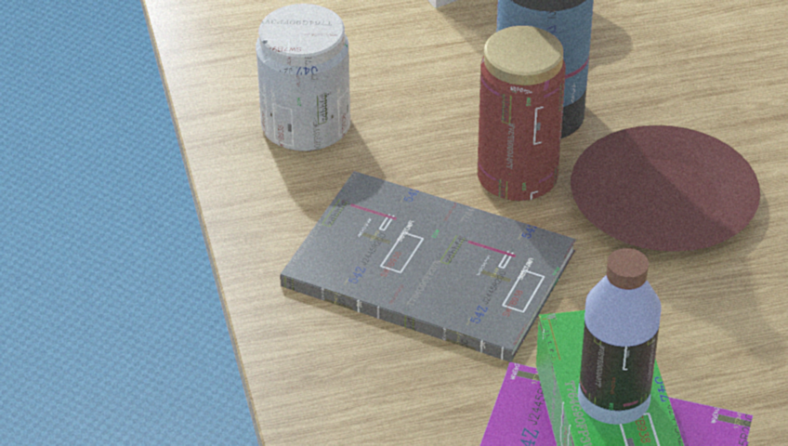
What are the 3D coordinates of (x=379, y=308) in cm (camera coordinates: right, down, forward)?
(-1.2, 7.4, 177.8)

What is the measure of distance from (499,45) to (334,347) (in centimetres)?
30.6

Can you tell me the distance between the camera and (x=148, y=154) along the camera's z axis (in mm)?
3140

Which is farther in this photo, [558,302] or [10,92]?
[10,92]

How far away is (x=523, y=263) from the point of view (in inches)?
71.48

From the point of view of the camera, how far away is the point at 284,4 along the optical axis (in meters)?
2.118

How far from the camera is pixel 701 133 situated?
6.377ft

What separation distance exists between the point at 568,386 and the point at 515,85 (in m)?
0.320

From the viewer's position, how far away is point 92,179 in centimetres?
309.8

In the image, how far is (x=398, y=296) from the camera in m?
1.786

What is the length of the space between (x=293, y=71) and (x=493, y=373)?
34.9cm

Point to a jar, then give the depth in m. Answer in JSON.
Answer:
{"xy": [303, 77], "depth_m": 1.881}

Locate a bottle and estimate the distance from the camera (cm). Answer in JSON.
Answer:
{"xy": [620, 341], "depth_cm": 151.1}

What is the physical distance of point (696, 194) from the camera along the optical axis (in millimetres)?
1897

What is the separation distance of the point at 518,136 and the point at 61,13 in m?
1.719

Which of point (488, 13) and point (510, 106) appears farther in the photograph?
point (488, 13)

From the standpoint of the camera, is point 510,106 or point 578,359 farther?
point 510,106

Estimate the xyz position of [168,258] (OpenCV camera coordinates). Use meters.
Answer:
(-0.326, 0.052, 2.972)

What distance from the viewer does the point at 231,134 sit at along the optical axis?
196.8cm
